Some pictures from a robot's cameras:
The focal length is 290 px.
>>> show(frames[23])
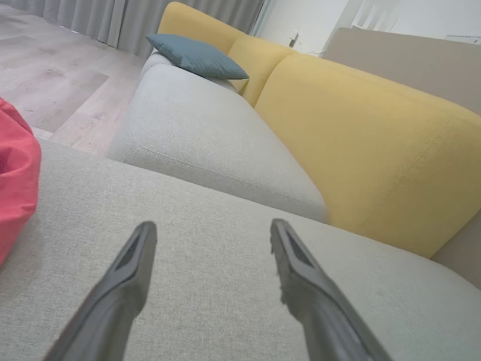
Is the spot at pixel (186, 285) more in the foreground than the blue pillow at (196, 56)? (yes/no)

yes

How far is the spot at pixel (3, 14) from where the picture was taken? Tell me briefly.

Its depth is about 2455 mm.

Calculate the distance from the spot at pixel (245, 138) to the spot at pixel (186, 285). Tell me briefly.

About 642 mm, straight-line.

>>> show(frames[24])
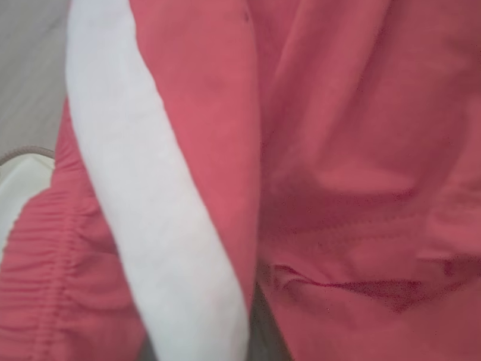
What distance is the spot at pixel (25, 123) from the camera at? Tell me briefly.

693 mm or so.

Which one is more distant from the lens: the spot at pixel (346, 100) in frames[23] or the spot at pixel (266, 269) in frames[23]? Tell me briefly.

The spot at pixel (346, 100) in frames[23] is farther.

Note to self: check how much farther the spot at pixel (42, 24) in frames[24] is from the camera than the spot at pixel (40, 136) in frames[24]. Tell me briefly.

Around 217 mm, I think.

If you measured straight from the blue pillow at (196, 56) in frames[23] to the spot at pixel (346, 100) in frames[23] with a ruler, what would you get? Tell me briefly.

I get 978 mm.

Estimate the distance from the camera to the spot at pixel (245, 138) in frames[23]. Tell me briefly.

It's about 864 mm away.

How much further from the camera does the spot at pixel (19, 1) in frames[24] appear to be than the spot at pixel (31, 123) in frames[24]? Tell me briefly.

About 279 mm further away.

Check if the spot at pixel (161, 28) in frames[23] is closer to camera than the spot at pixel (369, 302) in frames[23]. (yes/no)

no

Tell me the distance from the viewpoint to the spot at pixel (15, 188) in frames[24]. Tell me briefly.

I'd estimate 460 mm.

